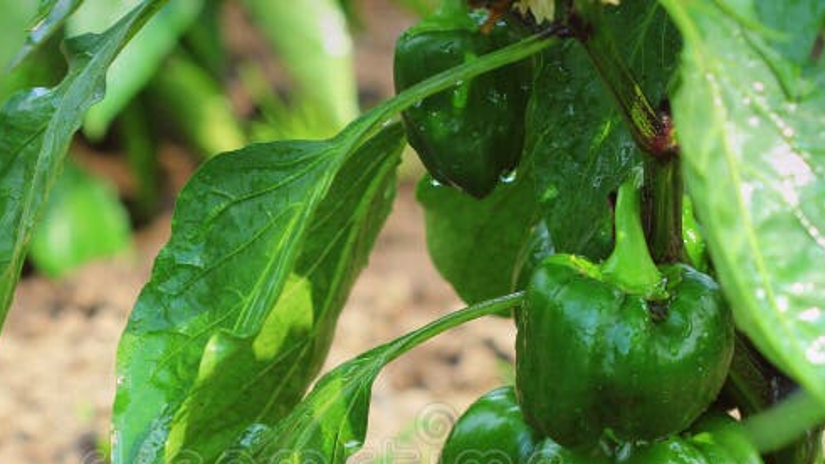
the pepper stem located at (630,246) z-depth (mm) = 491
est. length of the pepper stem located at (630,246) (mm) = 24
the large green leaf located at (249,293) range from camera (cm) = 50.8
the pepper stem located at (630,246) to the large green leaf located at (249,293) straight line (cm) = 8.7
